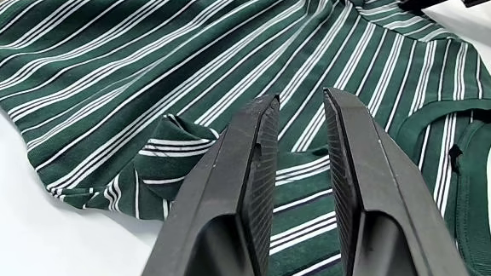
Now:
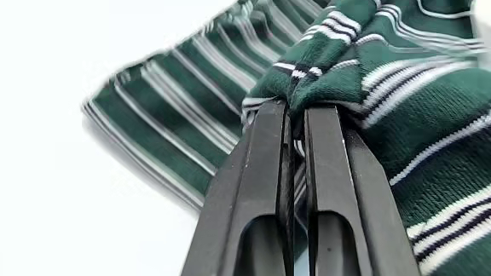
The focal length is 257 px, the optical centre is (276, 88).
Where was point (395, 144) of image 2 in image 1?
moved
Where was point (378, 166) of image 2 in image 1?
on the gripper
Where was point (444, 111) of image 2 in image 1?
moved
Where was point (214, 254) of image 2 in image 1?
on the gripper
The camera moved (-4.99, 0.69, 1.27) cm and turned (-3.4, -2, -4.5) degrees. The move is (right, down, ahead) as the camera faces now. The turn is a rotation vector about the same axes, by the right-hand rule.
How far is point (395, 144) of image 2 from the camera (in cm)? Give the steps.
Same point in image 1: it moved, so can't triangulate
Estimated depth: about 7.5 cm
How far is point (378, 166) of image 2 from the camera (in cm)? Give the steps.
Same point in image 1: it moves with the camera, so can't triangulate
Estimated depth: about 5.9 cm
